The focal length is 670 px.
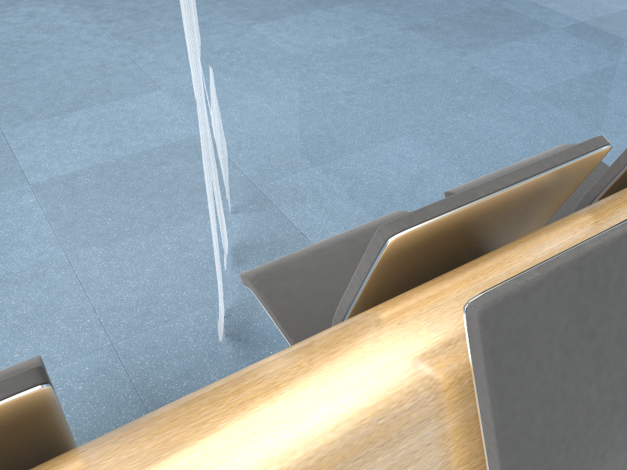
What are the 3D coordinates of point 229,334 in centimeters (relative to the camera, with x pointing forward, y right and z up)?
(202, -25, -30)

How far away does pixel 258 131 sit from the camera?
2.95 m

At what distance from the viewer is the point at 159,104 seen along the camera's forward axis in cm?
315

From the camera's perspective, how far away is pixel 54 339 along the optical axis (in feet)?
6.61

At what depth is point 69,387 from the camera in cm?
187

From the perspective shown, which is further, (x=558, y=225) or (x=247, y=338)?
(x=247, y=338)

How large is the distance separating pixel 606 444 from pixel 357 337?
439mm

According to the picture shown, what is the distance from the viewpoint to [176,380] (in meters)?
1.89

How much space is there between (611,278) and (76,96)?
2.85 m

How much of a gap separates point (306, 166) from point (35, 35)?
2.05m

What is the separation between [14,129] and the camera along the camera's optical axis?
298 cm

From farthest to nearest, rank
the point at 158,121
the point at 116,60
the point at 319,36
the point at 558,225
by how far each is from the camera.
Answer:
the point at 319,36 > the point at 116,60 > the point at 158,121 > the point at 558,225

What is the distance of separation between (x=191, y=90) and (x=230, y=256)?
1.28m

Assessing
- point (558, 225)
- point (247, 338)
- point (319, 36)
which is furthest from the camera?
point (319, 36)

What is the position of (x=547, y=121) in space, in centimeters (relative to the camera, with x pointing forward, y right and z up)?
(299, 106, 51)

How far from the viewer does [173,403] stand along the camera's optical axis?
2.91 ft

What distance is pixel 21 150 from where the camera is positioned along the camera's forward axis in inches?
112

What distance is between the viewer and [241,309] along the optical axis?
2099 millimetres

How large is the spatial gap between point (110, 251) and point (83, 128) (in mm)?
907

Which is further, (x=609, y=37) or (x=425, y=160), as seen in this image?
(x=609, y=37)

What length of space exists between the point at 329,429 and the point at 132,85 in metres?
2.80

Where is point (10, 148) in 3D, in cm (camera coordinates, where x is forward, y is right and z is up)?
(286, -127, 36)

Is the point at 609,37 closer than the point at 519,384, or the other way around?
the point at 519,384
